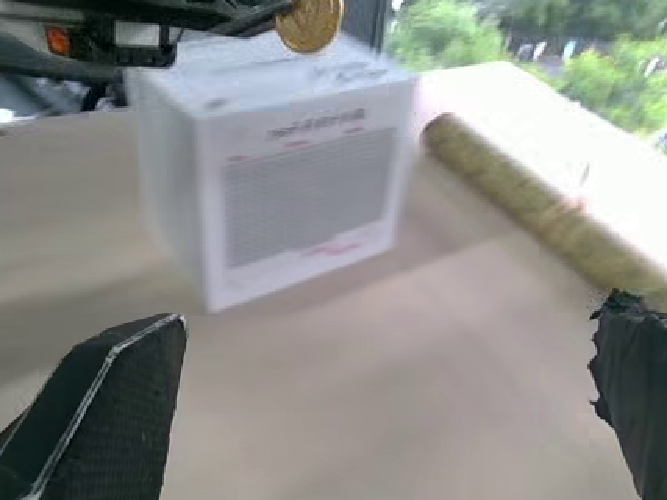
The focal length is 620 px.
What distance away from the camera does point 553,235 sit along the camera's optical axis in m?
0.501

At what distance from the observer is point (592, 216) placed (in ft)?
1.596

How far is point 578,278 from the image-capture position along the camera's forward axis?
476mm

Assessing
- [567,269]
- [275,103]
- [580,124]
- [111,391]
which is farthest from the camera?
[580,124]

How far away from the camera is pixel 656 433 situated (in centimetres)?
8.0

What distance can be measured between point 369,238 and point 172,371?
0.367 metres

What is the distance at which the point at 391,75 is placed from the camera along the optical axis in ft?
1.302

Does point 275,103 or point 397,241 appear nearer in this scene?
point 275,103

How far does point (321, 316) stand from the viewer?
433mm

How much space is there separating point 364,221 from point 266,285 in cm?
8.4

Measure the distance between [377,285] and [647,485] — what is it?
379 mm

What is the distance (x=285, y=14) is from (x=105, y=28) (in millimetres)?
62

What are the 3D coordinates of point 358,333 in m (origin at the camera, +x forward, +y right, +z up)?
(0.422, 0.017, -0.058)

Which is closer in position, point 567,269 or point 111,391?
point 111,391

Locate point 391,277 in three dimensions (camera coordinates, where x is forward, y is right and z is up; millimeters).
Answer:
(469, 43, -21)

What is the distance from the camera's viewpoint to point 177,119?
35.4cm

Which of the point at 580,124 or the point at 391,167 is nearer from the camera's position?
the point at 391,167

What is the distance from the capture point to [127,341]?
79mm

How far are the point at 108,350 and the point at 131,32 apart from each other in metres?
0.157

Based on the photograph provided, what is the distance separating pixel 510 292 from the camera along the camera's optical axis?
0.461 meters

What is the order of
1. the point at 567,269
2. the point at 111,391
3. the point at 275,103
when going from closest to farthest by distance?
the point at 111,391 → the point at 275,103 → the point at 567,269

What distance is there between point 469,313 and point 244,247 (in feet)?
0.550

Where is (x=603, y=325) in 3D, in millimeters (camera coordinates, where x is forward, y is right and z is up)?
(101, 44, -13)
